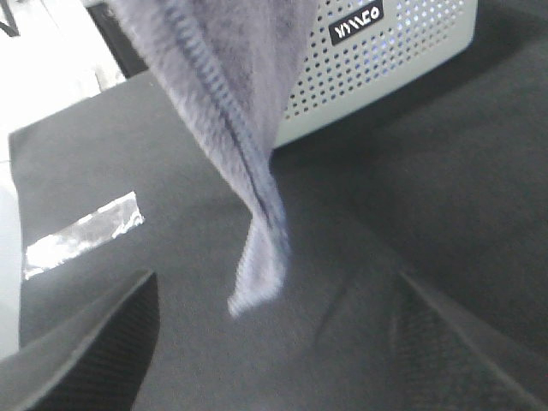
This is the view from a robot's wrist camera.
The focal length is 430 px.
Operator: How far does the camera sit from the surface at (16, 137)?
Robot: Approximately 61 centimetres.
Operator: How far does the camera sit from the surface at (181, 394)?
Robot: Approximately 30 centimetres.
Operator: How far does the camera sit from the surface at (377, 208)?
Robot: Approximately 36 centimetres.
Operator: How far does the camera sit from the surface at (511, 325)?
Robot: Approximately 28 centimetres.
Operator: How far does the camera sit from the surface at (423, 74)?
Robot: Approximately 47 centimetres.
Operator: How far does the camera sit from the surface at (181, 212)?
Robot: Approximately 42 centimetres.
